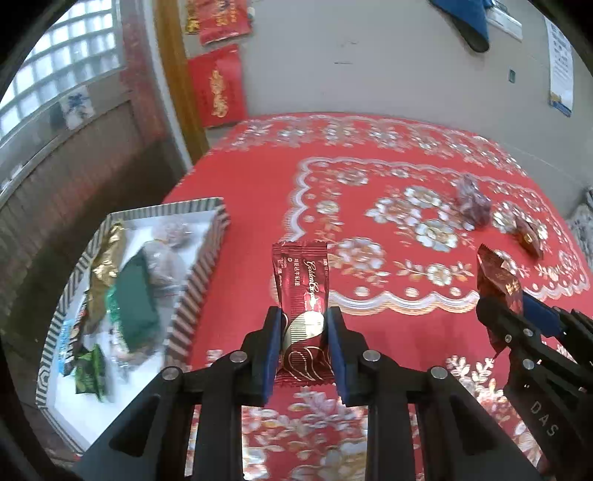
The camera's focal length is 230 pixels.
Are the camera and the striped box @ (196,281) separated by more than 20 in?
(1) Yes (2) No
2

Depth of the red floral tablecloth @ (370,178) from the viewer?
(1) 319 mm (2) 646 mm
1

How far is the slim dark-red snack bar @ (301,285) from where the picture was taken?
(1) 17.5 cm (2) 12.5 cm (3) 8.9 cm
2

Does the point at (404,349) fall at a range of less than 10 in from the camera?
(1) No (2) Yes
2

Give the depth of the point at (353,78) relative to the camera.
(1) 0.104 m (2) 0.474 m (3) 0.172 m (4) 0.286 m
2

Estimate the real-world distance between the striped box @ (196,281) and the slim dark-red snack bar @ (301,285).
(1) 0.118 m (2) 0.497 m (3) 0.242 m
1

